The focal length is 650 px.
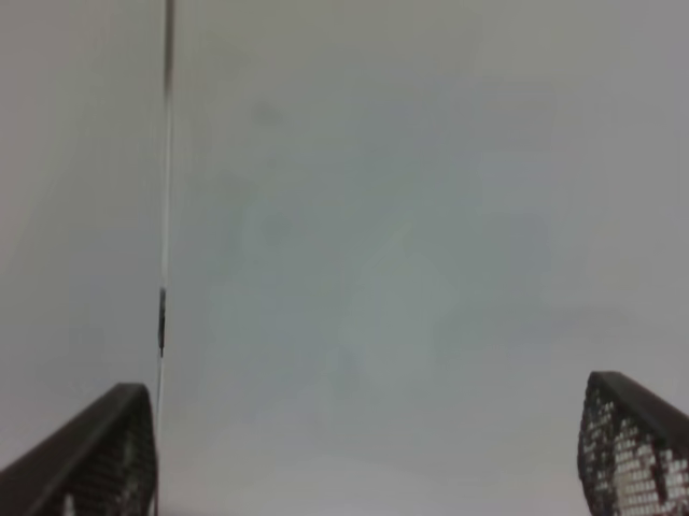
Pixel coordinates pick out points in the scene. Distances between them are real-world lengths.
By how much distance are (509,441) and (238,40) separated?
29.0 cm

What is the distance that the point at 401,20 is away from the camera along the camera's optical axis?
14.29 inches

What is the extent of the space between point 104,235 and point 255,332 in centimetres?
11.0

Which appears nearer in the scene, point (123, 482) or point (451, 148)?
point (123, 482)

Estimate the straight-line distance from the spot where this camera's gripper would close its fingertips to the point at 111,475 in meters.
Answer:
0.043

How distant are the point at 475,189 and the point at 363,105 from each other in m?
0.080

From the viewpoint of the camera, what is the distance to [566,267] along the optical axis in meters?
0.382

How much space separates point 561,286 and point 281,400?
0.608ft

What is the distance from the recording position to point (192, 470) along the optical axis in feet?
1.438

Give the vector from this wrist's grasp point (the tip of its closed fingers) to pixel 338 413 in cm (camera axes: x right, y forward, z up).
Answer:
(-0.7, 29.6, -6.8)

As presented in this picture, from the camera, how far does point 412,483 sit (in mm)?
427

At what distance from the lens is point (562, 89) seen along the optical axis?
14.24 inches

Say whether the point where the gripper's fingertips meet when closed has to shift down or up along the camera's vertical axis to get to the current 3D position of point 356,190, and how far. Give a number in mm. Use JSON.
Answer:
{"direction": "up", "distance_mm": 70}

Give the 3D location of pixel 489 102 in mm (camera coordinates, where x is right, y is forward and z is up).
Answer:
(79, 366, 87)

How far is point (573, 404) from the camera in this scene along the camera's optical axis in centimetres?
39.9

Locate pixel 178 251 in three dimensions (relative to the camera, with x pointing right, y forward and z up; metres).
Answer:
(-0.103, 0.403, 0.005)

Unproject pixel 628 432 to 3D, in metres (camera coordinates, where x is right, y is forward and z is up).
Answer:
(0.044, 0.104, -0.027)

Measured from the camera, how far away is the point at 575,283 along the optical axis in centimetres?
38.4

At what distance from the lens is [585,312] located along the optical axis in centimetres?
38.7

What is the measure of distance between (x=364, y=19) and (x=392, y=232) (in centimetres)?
12.0

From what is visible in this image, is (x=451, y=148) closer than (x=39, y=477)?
No

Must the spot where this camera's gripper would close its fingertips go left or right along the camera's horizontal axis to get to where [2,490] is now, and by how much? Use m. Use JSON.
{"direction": "left", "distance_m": 0.045}

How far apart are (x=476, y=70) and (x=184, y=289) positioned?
0.216m

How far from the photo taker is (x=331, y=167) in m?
0.383

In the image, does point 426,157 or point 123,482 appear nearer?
point 123,482
